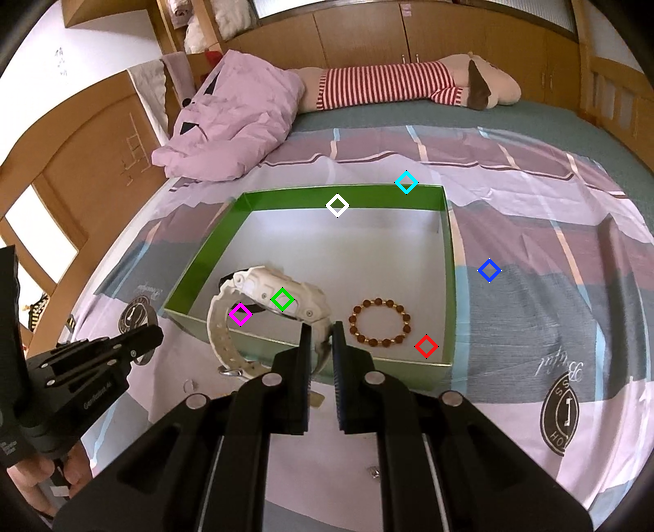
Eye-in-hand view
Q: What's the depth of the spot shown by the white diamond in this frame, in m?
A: 0.32m.
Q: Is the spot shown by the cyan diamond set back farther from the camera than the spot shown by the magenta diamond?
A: Yes.
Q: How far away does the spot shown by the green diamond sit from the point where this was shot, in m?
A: 0.11m.
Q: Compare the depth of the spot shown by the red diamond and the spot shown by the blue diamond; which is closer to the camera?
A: The spot shown by the red diamond.
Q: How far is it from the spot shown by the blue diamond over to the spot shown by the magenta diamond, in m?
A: 0.31m.
